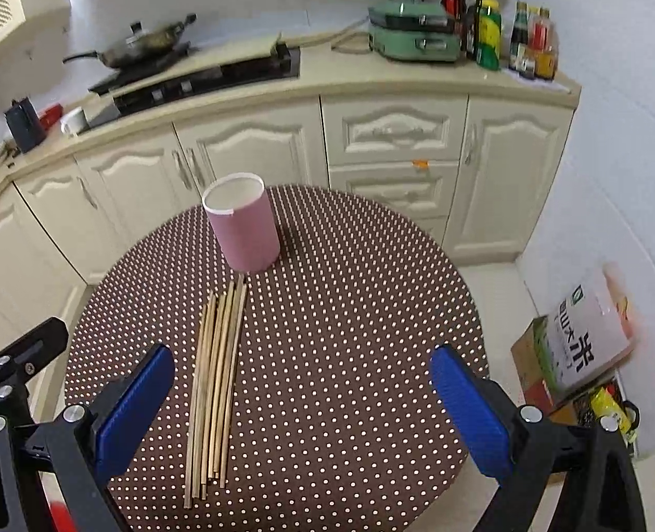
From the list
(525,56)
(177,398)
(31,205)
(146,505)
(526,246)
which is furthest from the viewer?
(526,246)

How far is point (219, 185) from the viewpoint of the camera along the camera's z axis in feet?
1.241

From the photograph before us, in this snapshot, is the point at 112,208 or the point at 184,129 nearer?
the point at 184,129

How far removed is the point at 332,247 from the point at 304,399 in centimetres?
20.9

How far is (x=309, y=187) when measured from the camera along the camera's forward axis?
528 millimetres

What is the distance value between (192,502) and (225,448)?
0.070m

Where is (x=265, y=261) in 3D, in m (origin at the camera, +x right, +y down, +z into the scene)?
(-0.081, -0.005, 0.410)

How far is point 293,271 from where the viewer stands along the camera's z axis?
41.0 centimetres

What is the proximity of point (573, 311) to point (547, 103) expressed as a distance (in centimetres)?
59.4

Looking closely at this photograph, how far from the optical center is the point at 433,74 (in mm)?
705

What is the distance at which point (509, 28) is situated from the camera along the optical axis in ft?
2.288

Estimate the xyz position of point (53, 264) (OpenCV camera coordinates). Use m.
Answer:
(-1.163, 0.005, 0.999)

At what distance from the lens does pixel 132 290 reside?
408 millimetres

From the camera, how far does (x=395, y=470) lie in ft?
0.802

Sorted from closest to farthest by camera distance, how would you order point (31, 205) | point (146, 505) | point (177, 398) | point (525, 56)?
1. point (146, 505)
2. point (177, 398)
3. point (525, 56)
4. point (31, 205)

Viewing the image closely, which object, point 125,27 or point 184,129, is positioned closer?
point 184,129

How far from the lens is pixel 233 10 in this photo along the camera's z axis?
2.946 ft

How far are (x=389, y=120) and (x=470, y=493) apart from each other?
42.89 inches

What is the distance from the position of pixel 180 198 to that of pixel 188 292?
63.2 cm

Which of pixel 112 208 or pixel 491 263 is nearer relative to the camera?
pixel 112 208

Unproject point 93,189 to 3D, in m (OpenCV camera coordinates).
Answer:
(-0.773, -0.253, 0.837)

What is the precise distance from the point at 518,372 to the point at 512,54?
105.4cm

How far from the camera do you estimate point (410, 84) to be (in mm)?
683
